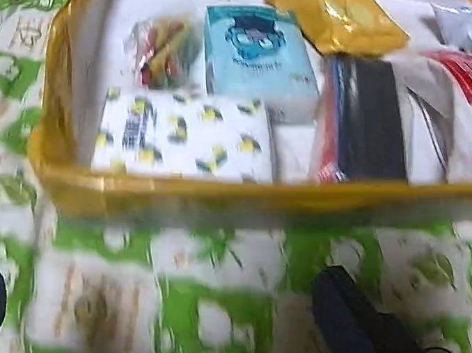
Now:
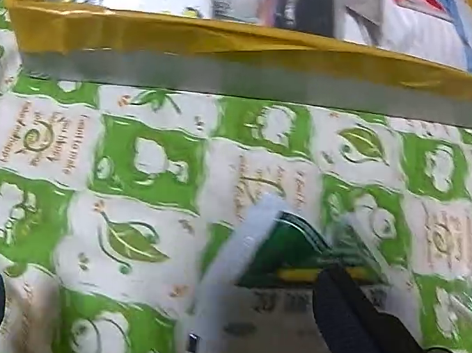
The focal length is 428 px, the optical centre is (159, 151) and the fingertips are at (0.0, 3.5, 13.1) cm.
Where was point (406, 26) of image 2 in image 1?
out of view
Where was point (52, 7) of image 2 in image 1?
[87, 172]
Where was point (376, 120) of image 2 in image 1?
[444, 233]
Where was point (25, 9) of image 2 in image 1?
[56, 177]
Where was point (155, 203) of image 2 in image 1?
out of view
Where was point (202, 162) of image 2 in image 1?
[270, 324]
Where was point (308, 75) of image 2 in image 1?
[375, 206]
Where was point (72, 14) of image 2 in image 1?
[112, 187]
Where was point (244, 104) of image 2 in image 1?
[309, 244]
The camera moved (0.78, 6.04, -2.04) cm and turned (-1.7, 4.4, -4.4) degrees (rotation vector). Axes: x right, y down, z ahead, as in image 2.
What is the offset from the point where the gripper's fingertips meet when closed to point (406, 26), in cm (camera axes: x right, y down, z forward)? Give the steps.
In image 1: out of view, so can't triangulate
Depth by eye ≈ 18.4 cm
Right of the camera ≈ 12.5 cm
Down from the camera ≈ -6.3 cm
From the fingertips = (right, down, depth) - fingertips = (12.5, -6.3, 18.4) - (0.0, 3.5, 13.1) = (12.5, -9.8, 5.3) cm
Between the fingers? no
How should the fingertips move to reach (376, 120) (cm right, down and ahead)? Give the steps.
In image 1: (444, 233)
Lens distortion: too large to triangulate
Depth by eye ≈ 19.8 cm
Right of the camera ≈ 11.0 cm
Down from the camera ≈ -1.6 cm
From the fingertips = (right, down, depth) - fingertips = (11.0, -1.6, 19.8) - (0.0, 3.5, 13.1) = (11.0, -5.1, 6.7) cm
Between the fingers? no
